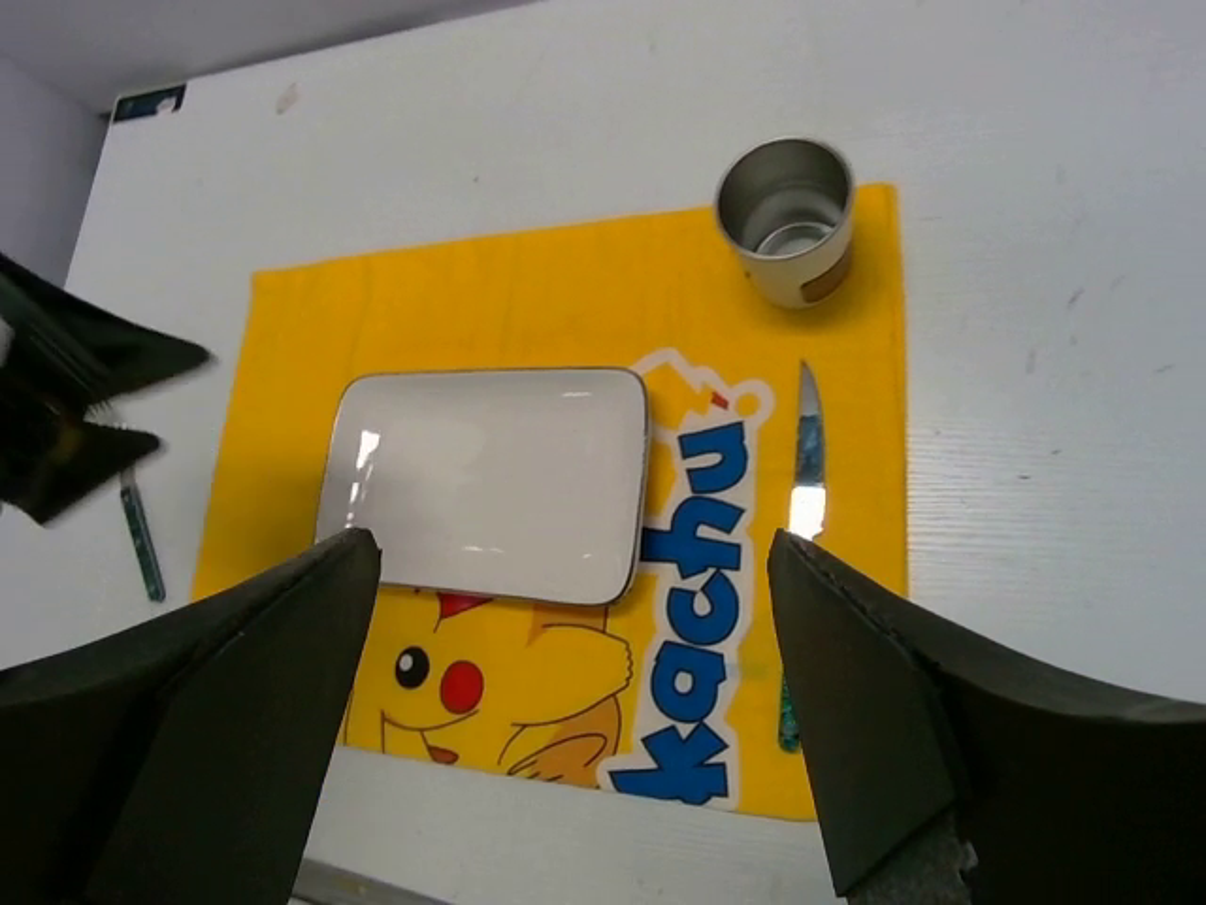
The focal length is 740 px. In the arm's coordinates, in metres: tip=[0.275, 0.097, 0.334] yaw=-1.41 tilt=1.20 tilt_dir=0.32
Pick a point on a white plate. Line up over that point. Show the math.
White plate: pixel (496, 481)
Going straight down, the gripper lands at: (796, 632)
Offset right in the picture: about -0.191 m
Offset up in the picture: about 0.102 m
Picture right, in the arm's axes = (cos(yaw), sin(yaw)) = (cos(-1.41), sin(-1.41)) = (0.160, -0.987)
Picture up, in the arm's axes = (-sin(yaw), cos(yaw)) = (0.987, 0.160)
Move = offset right * picture right + offset up * picture up = -0.191 * (0.160, -0.987) + 0.102 * (0.987, 0.160) = (0.070, 0.205) m
New position = tip + move = (0.275, 0.097) + (0.070, 0.205) = (0.345, 0.302) m
Distance to move = sqrt(0.070^2 + 0.205^2) = 0.217 m
Lined up already (within 0.02 m)? 0.217 >= 0.02, so no
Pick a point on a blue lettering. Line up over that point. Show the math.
Blue lettering: pixel (684, 777)
Going straight down, the gripper lands at: (796, 632)
Offset right in the picture: about -0.069 m
Offset up in the picture: about -0.083 m
Picture right, in the arm's axes = (cos(yaw), sin(yaw)) = (cos(-1.41), sin(-1.41)) = (0.160, -0.987)
Picture up, in the arm's axes = (-sin(yaw), cos(yaw)) = (0.987, 0.160)
Move = offset right * picture right + offset up * picture up = -0.069 * (0.160, -0.987) + (-0.083) * (0.987, 0.160) = (-0.093, 0.055) m
New position = tip + move = (0.275, 0.097) + (-0.093, 0.055) = (0.182, 0.152) m
Distance to move = sqrt((-0.093)^2 + 0.055^2) = 0.108 m
Lined up already (within 0.02 m)? 0.108 >= 0.02, so no
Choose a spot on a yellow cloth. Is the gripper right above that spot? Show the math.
Yellow cloth: pixel (643, 293)
Going straight down, the gripper lands at: (796, 632)
Offset right in the picture: about -0.090 m
Offset up in the picture: about 0.234 m
Picture right, in the arm's axes = (cos(yaw), sin(yaw)) = (cos(-1.41), sin(-1.41)) = (0.160, -0.987)
Picture up, in the arm's axes = (-sin(yaw), cos(yaw)) = (0.987, 0.160)
Move = offset right * picture right + offset up * picture up = -0.090 * (0.160, -0.987) + 0.234 * (0.987, 0.160) = (0.217, 0.126) m
New position = tip + move = (0.275, 0.097) + (0.217, 0.126) = (0.492, 0.223) m
Distance to move = sqrt(0.217^2 + 0.126^2) = 0.251 m
Lined up (within 0.02 m)? 0.251 >= 0.02, so no
